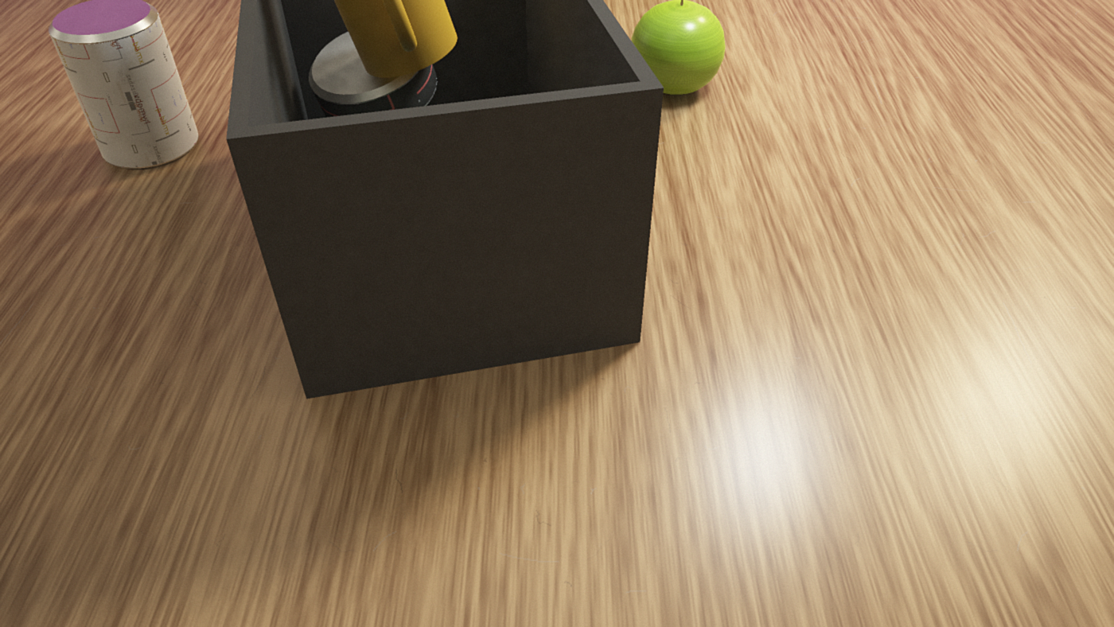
the can seen at (126, 82) / the spot at (618, 297) distance (cm): 40.1
the can seen at (126, 82) range from camera (cm): 60.4
depth of the spot at (618, 297) (cm): 48.2
which farther the spot at (478, 213) vs the spot at (229, 164): spot at (229, 164)
farther one between the spot at (711, 59) and the spot at (548, 68): spot at (711, 59)
straight-line distance the spot at (309, 2) to the spot at (548, 68) (cm): 18.4
the spot at (999, 479) / the spot at (711, 59) distance (cm): 41.1
